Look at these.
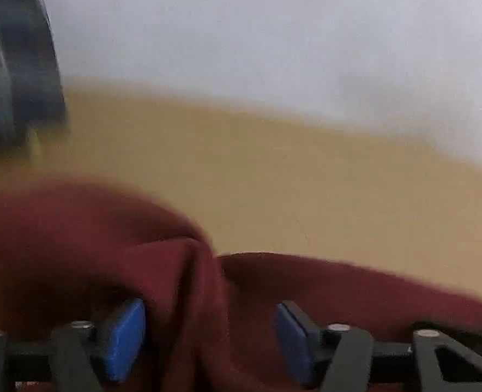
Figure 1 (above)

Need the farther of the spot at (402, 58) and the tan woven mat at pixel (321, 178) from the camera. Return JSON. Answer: {"value": "spot at (402, 58)"}
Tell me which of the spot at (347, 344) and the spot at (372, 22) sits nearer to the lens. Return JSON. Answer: {"value": "spot at (347, 344)"}
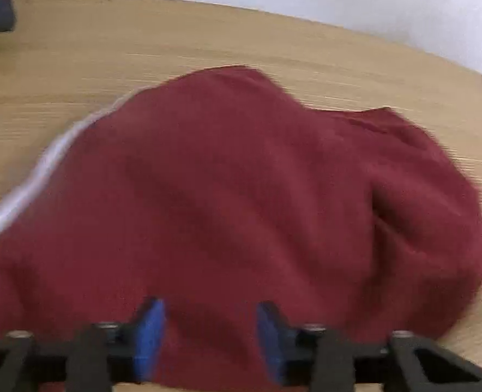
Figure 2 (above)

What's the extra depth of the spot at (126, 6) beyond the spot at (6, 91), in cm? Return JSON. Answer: {"value_cm": 20.4}
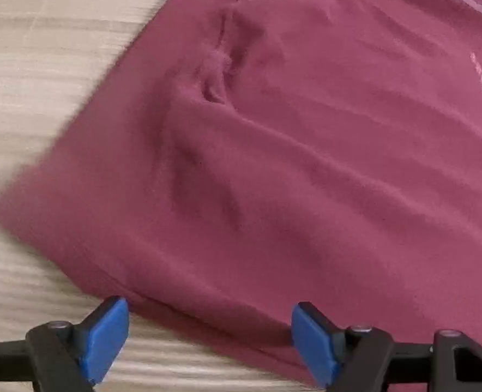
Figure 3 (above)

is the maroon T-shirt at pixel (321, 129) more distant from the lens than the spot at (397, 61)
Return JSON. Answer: {"value": false}
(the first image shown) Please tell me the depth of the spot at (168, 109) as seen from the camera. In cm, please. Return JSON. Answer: {"value_cm": 68.7}
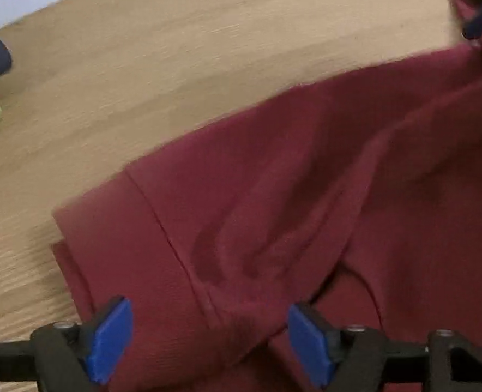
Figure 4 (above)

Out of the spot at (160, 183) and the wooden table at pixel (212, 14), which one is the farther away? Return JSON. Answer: {"value": "wooden table at pixel (212, 14)"}
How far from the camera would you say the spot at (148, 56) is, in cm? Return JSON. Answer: {"value_cm": 37.9}
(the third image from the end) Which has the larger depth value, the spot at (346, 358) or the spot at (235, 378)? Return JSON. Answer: {"value": "spot at (235, 378)"}
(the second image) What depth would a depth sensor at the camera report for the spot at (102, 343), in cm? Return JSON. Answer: {"value_cm": 9.0}
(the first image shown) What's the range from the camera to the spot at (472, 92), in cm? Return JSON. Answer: {"value_cm": 86.2}
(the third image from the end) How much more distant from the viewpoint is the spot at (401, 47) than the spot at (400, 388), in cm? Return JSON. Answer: {"value_cm": 73.0}
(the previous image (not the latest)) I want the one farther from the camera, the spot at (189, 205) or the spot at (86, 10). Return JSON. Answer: {"value": "spot at (86, 10)"}
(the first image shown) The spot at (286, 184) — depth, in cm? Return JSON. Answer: {"value_cm": 61.6}
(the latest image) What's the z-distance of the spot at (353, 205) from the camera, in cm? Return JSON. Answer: {"value_cm": 22.1}
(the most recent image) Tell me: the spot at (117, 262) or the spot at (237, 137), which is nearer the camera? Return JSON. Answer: {"value": "spot at (117, 262)"}
